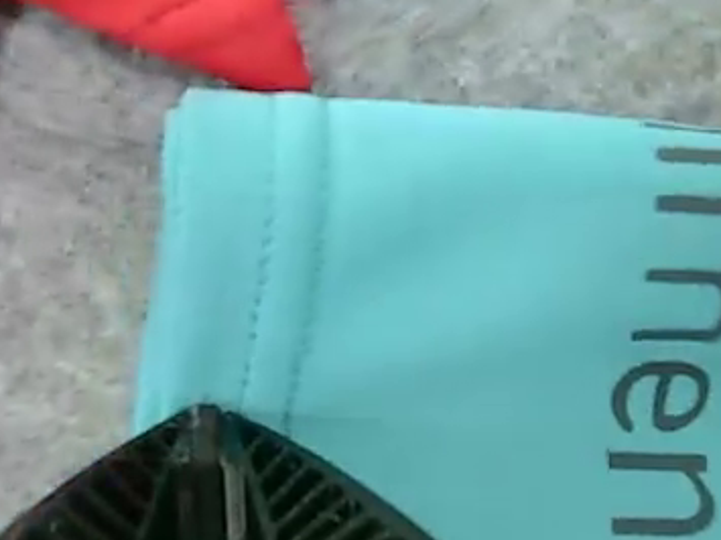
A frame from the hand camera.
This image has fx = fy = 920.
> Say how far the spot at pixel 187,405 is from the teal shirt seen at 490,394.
4.1 centimetres
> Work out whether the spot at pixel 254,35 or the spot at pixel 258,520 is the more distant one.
the spot at pixel 254,35
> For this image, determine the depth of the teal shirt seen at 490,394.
12.7 centimetres
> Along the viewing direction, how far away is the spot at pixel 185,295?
12.4 centimetres
